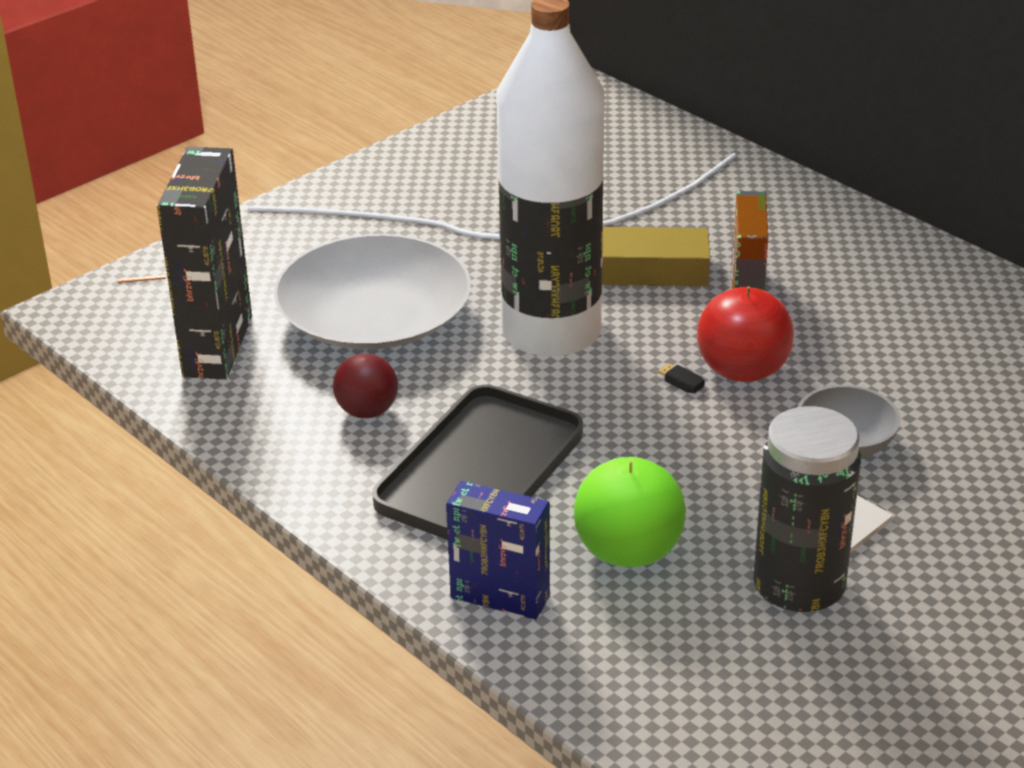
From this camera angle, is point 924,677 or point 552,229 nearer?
point 924,677

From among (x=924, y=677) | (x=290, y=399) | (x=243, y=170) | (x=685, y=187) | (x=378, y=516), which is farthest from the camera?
(x=243, y=170)

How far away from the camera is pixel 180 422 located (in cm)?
159.8

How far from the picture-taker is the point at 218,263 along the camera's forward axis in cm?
159.5

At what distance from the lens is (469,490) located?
137.7 cm

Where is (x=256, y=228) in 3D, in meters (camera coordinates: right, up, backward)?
(-0.245, 0.149, -1.843)

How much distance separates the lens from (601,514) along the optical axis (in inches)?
55.22

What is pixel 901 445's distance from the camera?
5.113 feet

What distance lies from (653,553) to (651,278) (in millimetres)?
402

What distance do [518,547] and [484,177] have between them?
63.7cm

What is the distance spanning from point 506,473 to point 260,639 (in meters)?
1.25

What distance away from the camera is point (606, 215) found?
185.2 cm

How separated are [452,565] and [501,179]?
361 millimetres

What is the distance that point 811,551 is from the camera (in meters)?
1.36

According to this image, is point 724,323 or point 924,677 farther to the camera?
point 724,323

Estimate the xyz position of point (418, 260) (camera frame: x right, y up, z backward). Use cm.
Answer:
(-8.6, 11.3, -175.7)

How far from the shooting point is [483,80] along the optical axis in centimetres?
403.7

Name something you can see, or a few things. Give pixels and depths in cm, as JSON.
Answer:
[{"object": "jar", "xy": [806, 508], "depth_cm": 133.7}]
